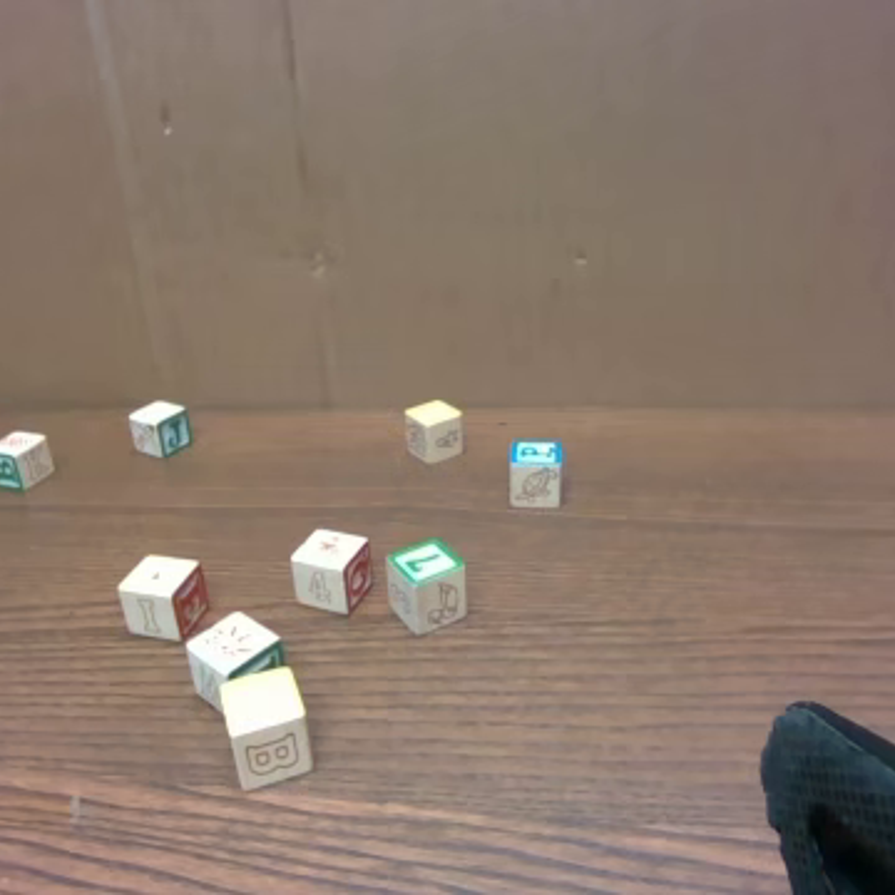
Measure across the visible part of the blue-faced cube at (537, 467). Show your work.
Actual size ~ 3.9 cm
Edges: (537, 441), (537, 505)
Size in the image = 505 - 441 = 64 px
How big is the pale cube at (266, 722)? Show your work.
Actual size ~ 4.1 cm
Edges: (255, 675), (280, 779)
Size in the image = sqrt((280 - 255)**2 + (779 - 675)**2) = 107 px
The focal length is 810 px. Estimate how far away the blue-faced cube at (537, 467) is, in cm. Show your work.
Depth = focal length * actual size / size in the image = 810 * 3.9 / 64 = 49.4 cm
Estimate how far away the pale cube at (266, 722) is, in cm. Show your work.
Depth = focal length * actual size / size in the image = 810 * 4.1 / 107 = 31.0 cm
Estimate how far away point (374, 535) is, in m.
0.475
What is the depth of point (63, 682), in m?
0.380
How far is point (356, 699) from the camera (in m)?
0.355
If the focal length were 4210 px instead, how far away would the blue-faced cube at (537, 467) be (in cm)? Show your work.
Depth = focal length * actual size / size in the image = 4210 * 3.9 / 64 = 256.5 cm
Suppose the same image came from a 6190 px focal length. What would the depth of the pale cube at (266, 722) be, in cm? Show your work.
Depth = focal length * actual size / size in the image = 6190 * 4.1 / 107 = 237.2 cm
